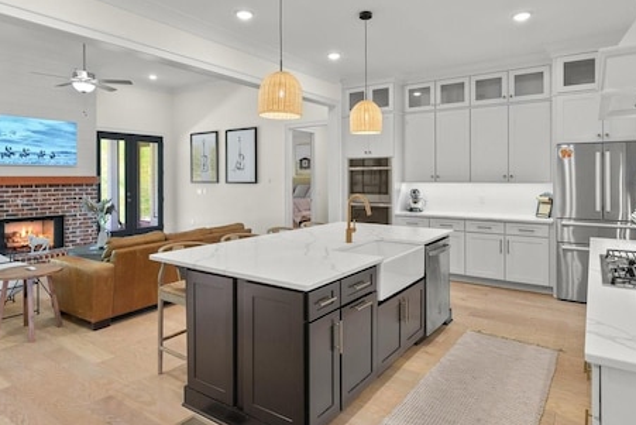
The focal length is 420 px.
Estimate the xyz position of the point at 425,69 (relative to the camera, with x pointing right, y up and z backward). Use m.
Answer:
(1.49, 1.98, -5.70)

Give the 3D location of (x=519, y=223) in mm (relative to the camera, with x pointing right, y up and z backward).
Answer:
(2419, -123, -5065)

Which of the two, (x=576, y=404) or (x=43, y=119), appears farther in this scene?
(x=43, y=119)

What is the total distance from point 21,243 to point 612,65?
7.12 metres

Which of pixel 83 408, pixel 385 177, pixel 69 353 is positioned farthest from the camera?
pixel 385 177

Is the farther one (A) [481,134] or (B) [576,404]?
(A) [481,134]

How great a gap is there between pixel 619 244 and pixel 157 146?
7934 millimetres

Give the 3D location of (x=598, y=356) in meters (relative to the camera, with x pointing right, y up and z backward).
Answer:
(0.77, -0.39, -1.18)

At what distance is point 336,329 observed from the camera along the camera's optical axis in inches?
91.5

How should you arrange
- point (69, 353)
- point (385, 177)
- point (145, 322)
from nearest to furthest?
point (69, 353)
point (145, 322)
point (385, 177)

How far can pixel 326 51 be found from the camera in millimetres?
4898

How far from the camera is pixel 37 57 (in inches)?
238

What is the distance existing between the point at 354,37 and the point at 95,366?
3846mm

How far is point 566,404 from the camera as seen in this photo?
270cm

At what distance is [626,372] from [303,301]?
4.24 ft

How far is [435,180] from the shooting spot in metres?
5.76

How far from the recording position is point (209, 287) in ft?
8.07

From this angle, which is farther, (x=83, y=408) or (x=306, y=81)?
(x=306, y=81)

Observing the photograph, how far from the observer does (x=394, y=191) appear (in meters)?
5.93

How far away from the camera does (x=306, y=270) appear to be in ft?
7.57

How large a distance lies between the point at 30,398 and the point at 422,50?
4.83 metres

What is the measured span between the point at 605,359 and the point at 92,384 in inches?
118

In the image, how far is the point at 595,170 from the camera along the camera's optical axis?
4572 mm
